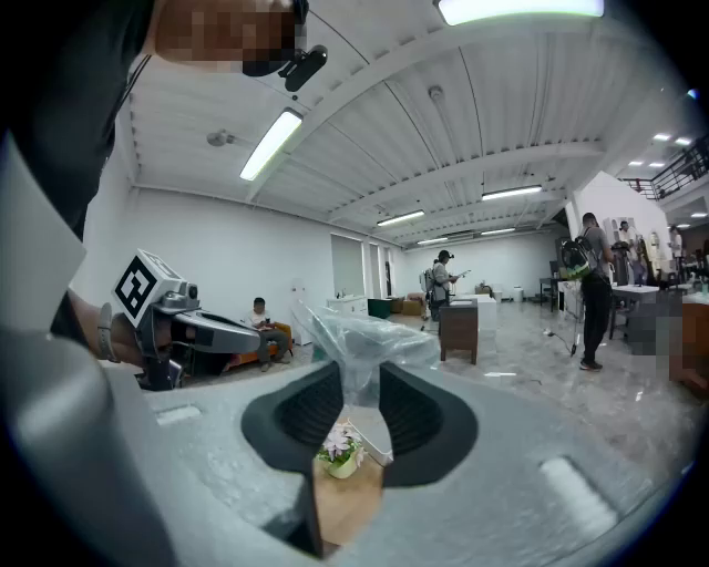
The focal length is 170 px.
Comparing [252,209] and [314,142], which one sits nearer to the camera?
[314,142]

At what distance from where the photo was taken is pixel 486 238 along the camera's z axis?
15.832ft

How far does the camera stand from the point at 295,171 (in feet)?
7.38

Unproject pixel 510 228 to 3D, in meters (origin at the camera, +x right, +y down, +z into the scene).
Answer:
(5.116, -1.676, 4.367)

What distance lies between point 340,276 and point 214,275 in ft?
9.88

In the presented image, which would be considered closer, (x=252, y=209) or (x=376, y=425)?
(x=376, y=425)

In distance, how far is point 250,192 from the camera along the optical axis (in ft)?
7.86

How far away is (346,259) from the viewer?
4.84 meters

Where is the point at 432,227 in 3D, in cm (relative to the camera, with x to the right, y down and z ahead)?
(247.6, -170.1, 520.4)

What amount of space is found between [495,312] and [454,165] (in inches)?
112.79

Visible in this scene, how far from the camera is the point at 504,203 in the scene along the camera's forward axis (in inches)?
126.11

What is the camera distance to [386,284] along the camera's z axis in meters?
5.65

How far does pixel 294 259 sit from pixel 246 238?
1074mm

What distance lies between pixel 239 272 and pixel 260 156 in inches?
77.62

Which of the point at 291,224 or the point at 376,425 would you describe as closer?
the point at 376,425

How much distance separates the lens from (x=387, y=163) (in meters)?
2.29

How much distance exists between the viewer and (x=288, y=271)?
333.8cm

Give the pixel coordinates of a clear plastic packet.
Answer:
[357,341]
